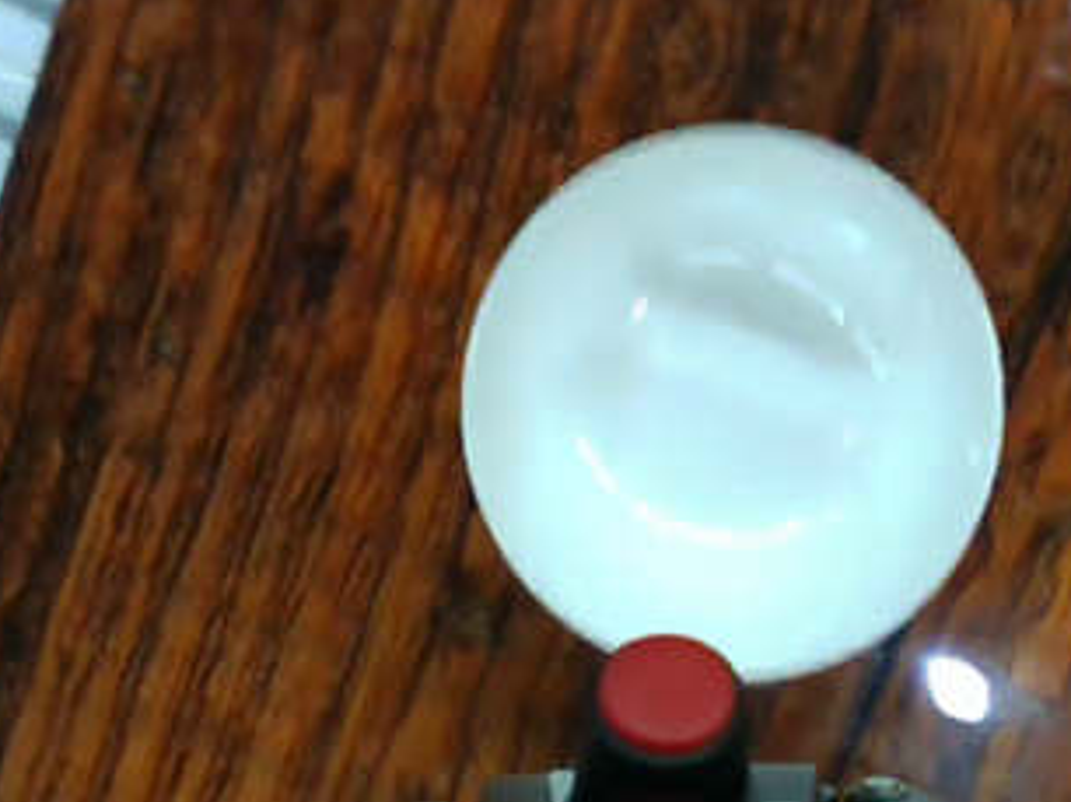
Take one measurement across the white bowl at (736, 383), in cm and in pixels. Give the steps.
Actual size: about 15.6 cm
Edge pixels: (469, 340), (996, 456)
Size in pixels = sqrt((996 - 469)^2 + (456 - 340)^2) = 540 px
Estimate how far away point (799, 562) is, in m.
0.496
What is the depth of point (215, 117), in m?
0.515
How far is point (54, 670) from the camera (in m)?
0.513
